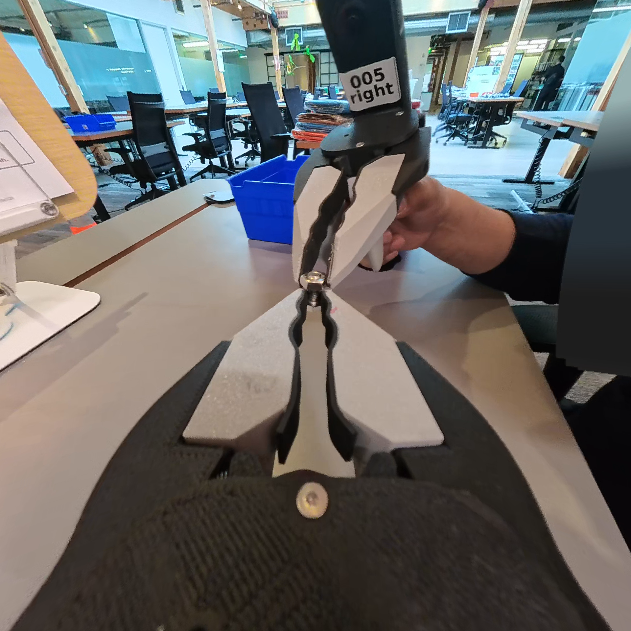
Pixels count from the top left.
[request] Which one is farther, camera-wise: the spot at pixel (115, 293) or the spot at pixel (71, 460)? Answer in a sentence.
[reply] Comparing how far the spot at pixel (115, 293) and the spot at pixel (71, 460) are from the camera, the farther is the spot at pixel (115, 293).
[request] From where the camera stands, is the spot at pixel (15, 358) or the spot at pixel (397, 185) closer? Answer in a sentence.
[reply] Of the spot at pixel (15, 358) and the spot at pixel (397, 185), nearest the camera position is the spot at pixel (397, 185).
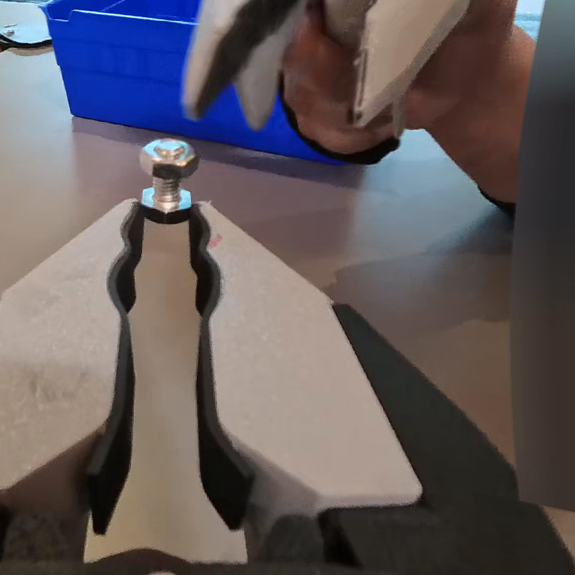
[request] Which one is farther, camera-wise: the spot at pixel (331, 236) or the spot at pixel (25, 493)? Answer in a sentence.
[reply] Comparing how far the spot at pixel (331, 236) and the spot at pixel (25, 493) are from the camera, the farther is the spot at pixel (331, 236).
